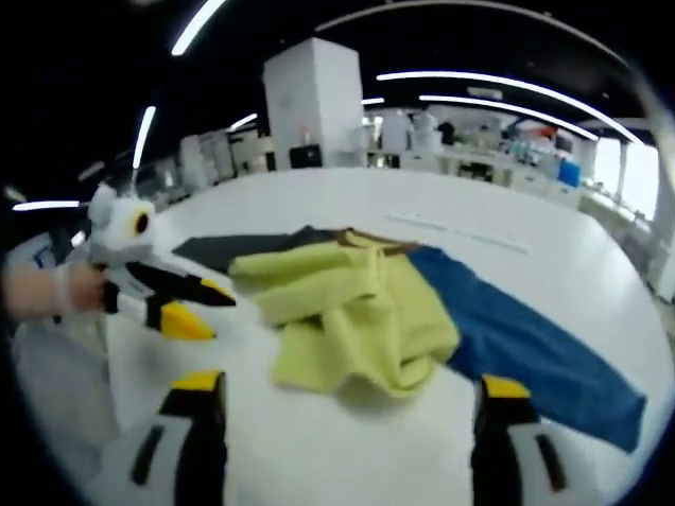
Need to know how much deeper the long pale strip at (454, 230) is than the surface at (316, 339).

18.6 centimeters.

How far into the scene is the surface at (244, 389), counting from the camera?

15.9 centimeters.

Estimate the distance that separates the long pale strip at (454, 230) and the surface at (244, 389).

41.4 centimeters.

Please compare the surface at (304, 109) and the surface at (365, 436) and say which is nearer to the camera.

The surface at (365, 436).

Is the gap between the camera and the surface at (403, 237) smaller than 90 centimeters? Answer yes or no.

Yes.

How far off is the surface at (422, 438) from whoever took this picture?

10.8 centimeters.

